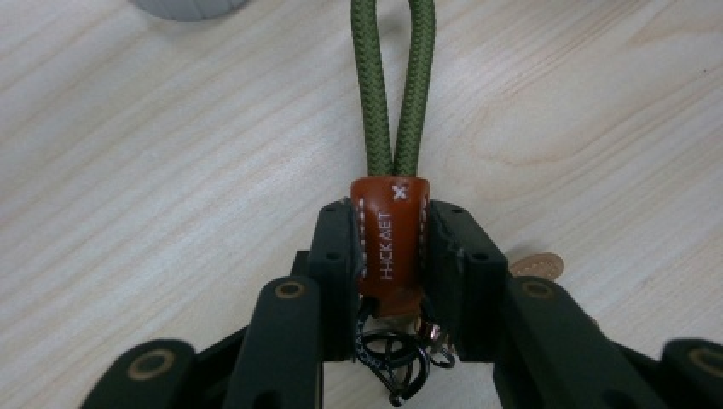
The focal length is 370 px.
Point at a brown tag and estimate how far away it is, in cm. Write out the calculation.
Position in the image: (389, 198)
Opposite edges: (390, 176), (390, 316)
Span in pixels = 316 − 176 = 140 px
Physical span ≈ 3.5 cm
Distance from the camera = focal length × physical span / span in pixels = 370 × 3.5 / 140 = 9.2 cm
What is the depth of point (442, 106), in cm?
12.8
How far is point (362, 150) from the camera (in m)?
0.13
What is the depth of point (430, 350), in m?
0.10
